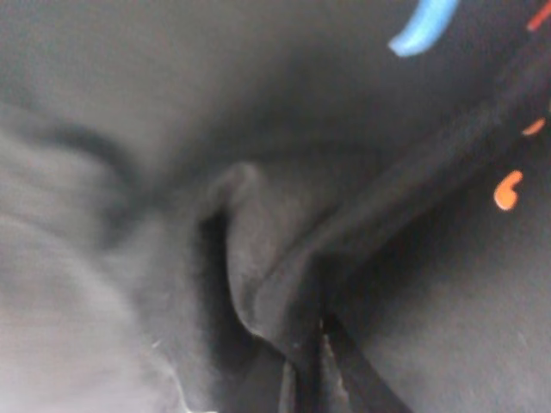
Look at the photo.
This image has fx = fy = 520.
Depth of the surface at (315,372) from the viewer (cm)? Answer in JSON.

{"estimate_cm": 11}

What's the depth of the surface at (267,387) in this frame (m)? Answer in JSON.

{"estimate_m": 0.09}

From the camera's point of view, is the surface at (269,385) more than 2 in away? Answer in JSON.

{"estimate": true}

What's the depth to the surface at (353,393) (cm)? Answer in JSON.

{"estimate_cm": 9}

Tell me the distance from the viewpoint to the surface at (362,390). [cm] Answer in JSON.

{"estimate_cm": 9}

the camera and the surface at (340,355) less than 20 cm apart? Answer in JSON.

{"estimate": true}

